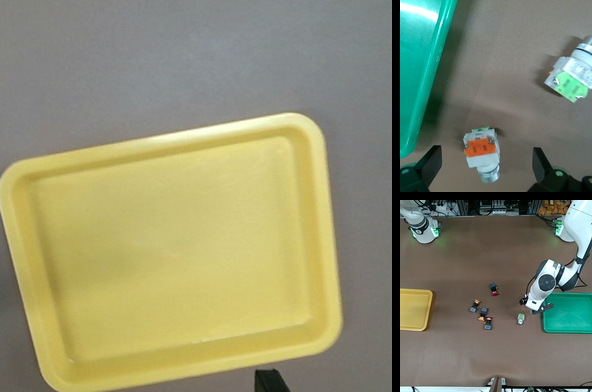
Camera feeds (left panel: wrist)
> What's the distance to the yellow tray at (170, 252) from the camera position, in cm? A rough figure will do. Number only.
50
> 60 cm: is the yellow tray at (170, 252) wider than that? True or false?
false
